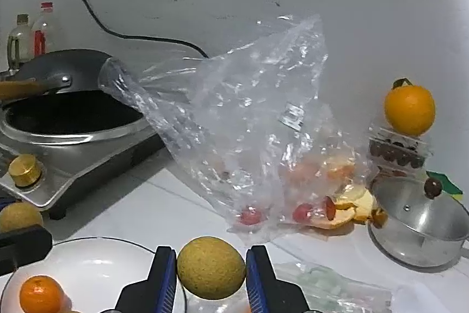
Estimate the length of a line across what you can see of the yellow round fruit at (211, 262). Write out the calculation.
Physical span ≈ 2.3 cm
Edges: (211, 236), (211, 300)
Span in pixels = 300 - 236 = 64 px
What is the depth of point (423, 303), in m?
0.24
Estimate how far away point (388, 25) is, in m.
0.54
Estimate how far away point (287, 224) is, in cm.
43.6
